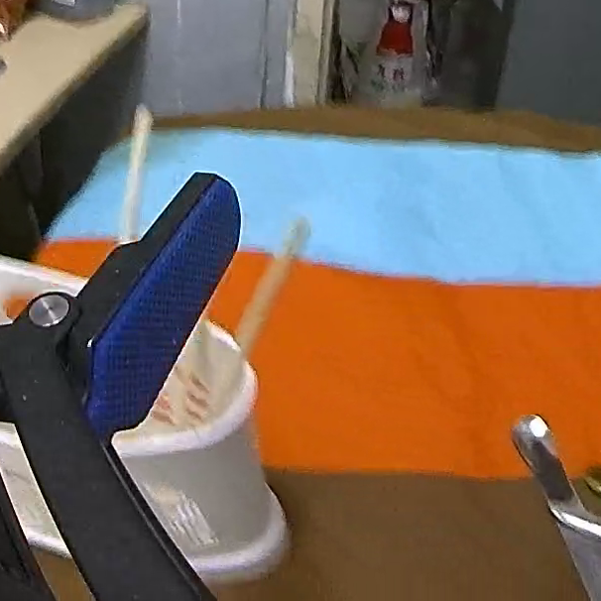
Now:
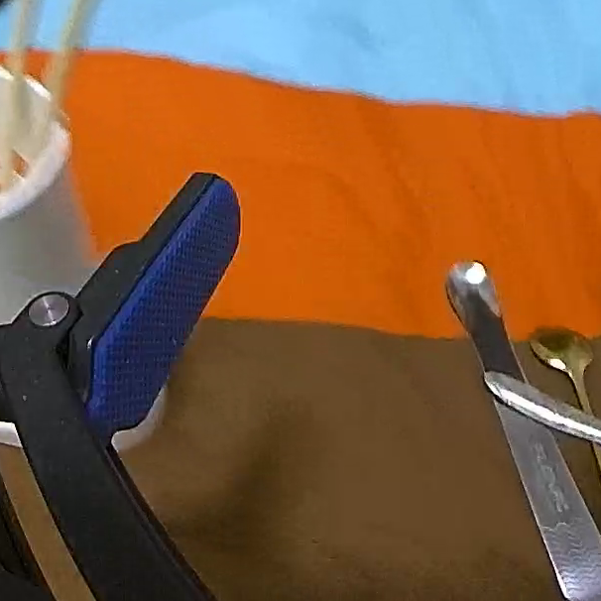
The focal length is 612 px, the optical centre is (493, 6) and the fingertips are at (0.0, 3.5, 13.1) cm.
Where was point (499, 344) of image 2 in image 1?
[559, 480]
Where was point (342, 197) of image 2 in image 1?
[419, 370]
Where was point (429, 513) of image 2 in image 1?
out of view
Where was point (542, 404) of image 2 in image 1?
[597, 522]
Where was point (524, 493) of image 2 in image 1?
[585, 592]
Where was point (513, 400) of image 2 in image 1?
[572, 521]
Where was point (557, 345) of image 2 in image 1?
out of view
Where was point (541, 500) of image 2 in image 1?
[599, 596]
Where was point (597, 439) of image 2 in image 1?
out of view
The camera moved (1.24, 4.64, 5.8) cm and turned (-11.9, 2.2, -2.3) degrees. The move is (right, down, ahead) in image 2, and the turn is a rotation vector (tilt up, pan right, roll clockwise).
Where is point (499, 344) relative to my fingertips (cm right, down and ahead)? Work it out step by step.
In image 1: (559, 480)
Lens distortion: too large to triangulate
Estimated depth: about 22.7 cm
Right of the camera: about 0.2 cm
Down from the camera: about 14.0 cm
Offset = (right, down, depth) - fingertips = (0.2, 14.0, 22.7) - (0.0, 3.5, 13.1) = (0.2, 10.5, 9.6) cm
Between the fingers? no
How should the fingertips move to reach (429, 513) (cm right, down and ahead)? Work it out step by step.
In image 1: out of view, so can't triangulate
Estimated depth: about 15.4 cm
Right of the camera: about -2.2 cm
Down from the camera: about 17.2 cm
Offset = (right, down, depth) - fingertips = (-2.2, 17.2, 15.4) - (0.0, 3.5, 13.1) = (-2.2, 13.7, 2.3) cm
Between the fingers? no
